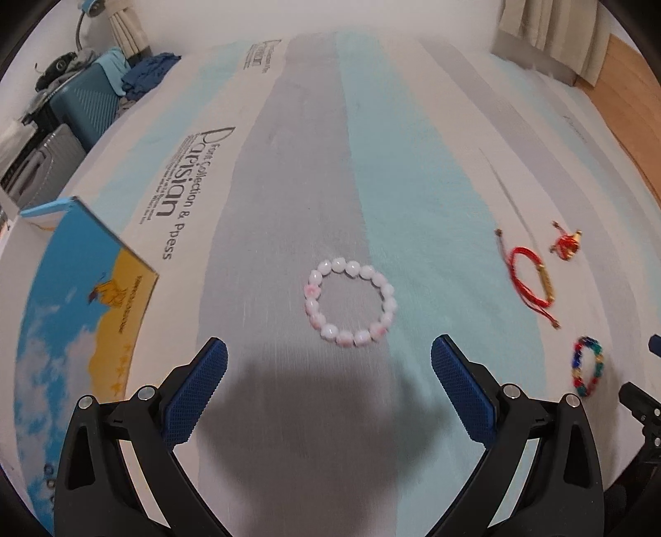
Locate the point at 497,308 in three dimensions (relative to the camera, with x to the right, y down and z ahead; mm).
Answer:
(144, 32, 182)

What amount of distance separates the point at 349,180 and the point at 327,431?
0.776ft

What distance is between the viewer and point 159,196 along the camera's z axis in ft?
0.894

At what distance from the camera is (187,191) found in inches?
10.72

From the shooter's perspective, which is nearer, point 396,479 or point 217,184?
point 396,479

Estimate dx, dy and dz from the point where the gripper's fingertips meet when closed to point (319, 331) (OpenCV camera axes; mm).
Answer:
(-6, 9, 51)

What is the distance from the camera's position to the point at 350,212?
23.8 cm

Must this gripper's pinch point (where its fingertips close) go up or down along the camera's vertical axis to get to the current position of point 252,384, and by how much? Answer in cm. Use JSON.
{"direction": "down", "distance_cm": 4.6}

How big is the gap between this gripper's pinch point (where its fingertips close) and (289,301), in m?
0.072

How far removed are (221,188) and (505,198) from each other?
343 millimetres

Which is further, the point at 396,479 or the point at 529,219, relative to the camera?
the point at 529,219

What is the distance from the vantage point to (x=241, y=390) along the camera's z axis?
0.527 feet

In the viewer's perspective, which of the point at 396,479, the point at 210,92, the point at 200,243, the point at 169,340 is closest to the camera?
the point at 396,479

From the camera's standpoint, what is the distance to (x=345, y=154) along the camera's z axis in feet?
0.944

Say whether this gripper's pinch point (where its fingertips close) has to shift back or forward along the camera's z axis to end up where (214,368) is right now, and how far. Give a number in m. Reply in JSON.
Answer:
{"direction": "back", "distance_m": 0.034}

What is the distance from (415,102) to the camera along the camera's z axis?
0.375m

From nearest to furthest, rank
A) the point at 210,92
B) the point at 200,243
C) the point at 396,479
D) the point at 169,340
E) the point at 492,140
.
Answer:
the point at 396,479 → the point at 169,340 → the point at 200,243 → the point at 492,140 → the point at 210,92

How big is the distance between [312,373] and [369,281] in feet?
0.276

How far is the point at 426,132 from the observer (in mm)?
318

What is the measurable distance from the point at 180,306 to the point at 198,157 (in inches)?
9.36

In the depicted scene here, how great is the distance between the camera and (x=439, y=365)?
104 mm

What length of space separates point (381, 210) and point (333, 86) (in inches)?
13.96

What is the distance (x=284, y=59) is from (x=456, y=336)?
29.93 inches

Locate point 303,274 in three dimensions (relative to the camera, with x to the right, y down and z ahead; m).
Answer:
(-0.021, 0.002, 0.206)

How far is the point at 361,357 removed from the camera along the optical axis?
17.2 cm

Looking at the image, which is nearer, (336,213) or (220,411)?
(220,411)

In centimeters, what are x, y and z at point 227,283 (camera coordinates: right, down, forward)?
(-8.6, 1.0, 20.2)
